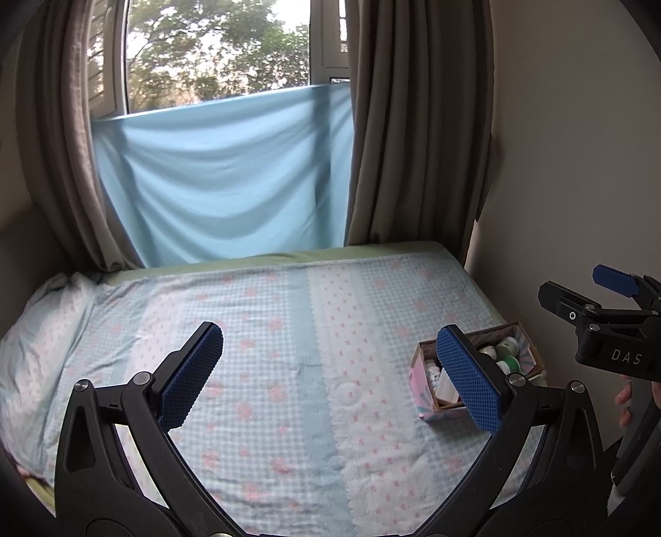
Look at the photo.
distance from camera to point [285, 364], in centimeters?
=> 60.3 centimeters
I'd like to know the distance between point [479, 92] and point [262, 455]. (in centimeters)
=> 129.4 centimeters
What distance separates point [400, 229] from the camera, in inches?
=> 41.9 inches
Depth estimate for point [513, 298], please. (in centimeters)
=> 80.3 centimeters
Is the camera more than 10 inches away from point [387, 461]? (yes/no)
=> yes
